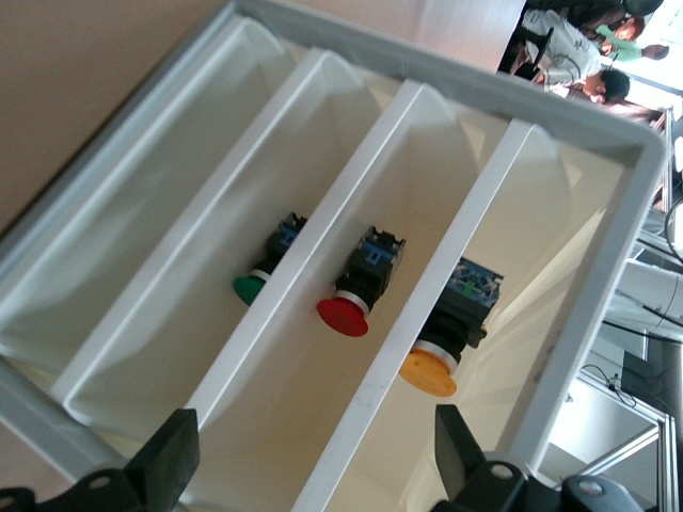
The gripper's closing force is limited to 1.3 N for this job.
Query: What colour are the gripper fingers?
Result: The gripper fingers are black.
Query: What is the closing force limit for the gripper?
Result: 1.3 N
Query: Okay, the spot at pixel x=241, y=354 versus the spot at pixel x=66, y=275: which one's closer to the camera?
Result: Looks like the spot at pixel x=241, y=354.
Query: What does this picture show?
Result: A pale divided tray holds a few push-button switches, with black gripper fingers reaching in from the edge of the view.
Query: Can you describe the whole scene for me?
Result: A light grey tray split by dividers sits on a brown surface, with a green, a red and an orange button switch in separate compartments. Two black gripper fingers show at the bottom edge. People, cables and metal framing are visible in the background at the right.
